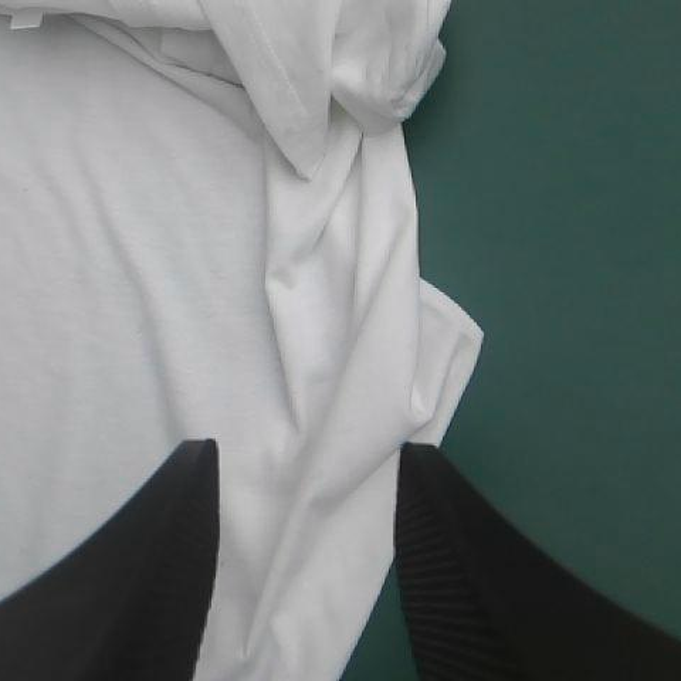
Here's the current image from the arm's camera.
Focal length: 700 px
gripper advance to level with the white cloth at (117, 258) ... 246 millimeters
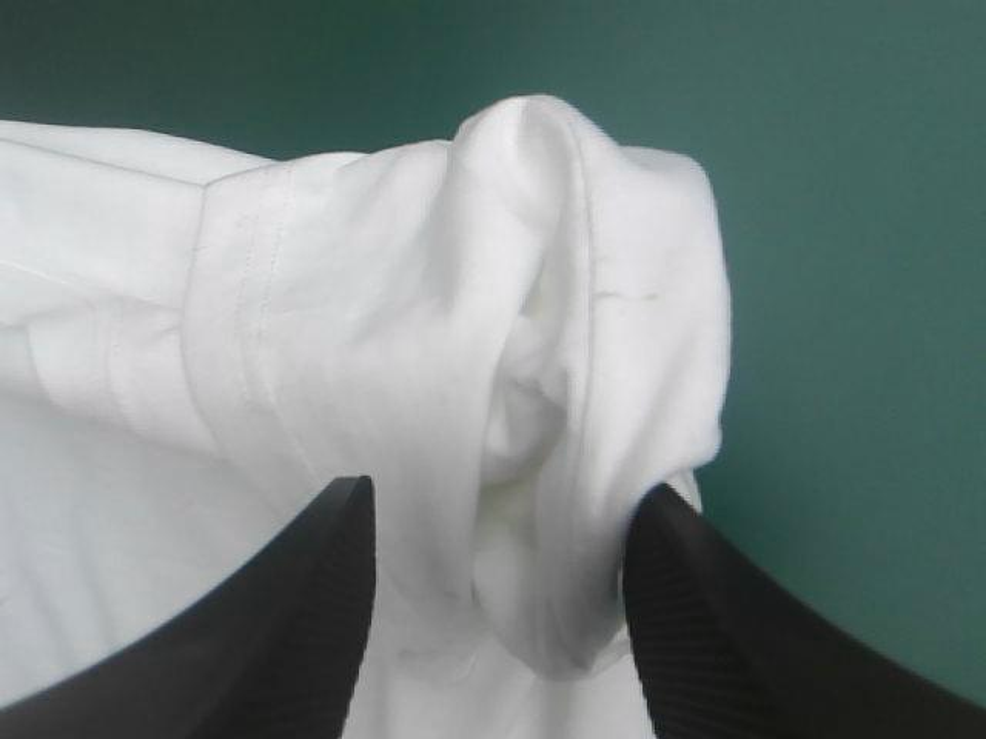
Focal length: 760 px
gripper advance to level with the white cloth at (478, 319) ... 18 millimeters
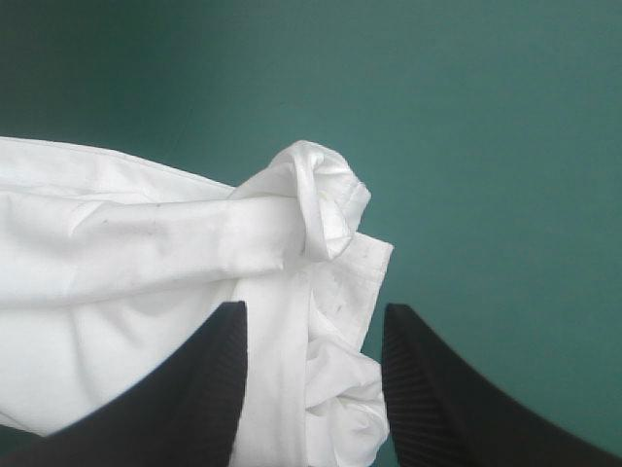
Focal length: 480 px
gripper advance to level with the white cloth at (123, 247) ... 125 millimeters
